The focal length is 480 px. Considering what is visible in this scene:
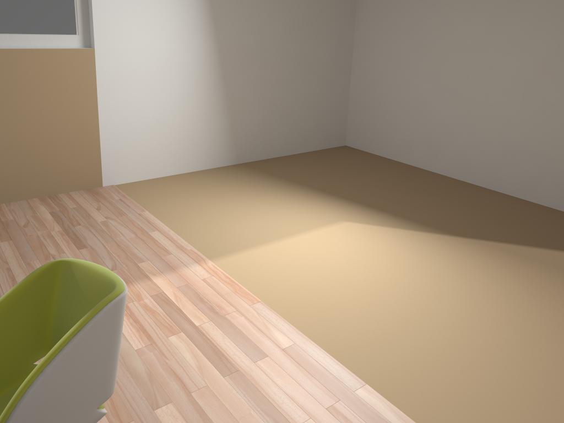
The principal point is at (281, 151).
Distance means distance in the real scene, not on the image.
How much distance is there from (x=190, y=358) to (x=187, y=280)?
75 cm

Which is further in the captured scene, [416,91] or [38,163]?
[416,91]

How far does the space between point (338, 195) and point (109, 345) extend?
3.45m

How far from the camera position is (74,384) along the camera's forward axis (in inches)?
52.5

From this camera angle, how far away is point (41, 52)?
4067mm

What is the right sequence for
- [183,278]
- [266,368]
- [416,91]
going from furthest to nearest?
[416,91] → [183,278] → [266,368]

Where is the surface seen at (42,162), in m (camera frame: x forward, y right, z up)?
(4.28, -2.12, -0.10)

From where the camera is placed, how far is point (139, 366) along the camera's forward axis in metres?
2.29

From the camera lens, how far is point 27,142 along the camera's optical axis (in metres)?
4.17

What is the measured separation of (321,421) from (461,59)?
413 centimetres

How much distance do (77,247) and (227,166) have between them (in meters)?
2.29

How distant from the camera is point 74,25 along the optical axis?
4283 millimetres

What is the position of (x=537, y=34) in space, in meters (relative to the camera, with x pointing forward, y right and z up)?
(4.48, 2.37, 1.08)

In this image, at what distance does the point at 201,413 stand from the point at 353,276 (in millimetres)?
1441

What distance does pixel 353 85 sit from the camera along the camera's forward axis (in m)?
6.39

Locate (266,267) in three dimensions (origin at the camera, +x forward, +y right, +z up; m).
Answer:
(3.25, -0.10, -0.78)

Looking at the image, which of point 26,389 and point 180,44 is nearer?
point 26,389

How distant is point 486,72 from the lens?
16.2 feet

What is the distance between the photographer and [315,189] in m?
4.83

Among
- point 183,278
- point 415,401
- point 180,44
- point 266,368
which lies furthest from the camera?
point 180,44

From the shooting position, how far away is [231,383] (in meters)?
2.21

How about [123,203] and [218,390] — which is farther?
[123,203]

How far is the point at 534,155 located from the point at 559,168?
0.25 metres
